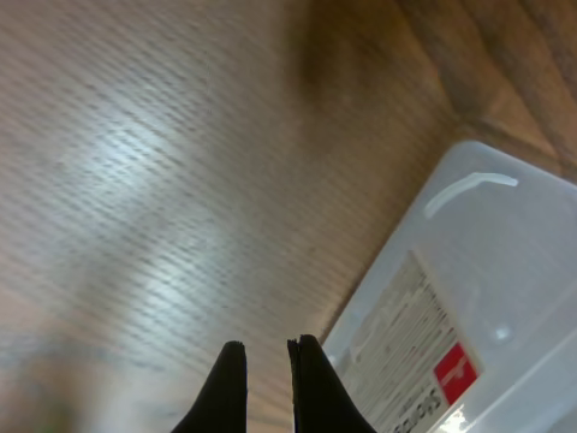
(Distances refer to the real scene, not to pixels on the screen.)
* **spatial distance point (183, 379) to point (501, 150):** 18.9 cm.
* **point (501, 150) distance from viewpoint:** 15.7 cm.
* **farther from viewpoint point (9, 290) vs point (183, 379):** Point (183, 379).
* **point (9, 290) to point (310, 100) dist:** 15.6 cm.
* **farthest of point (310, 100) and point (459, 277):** Point (459, 277).
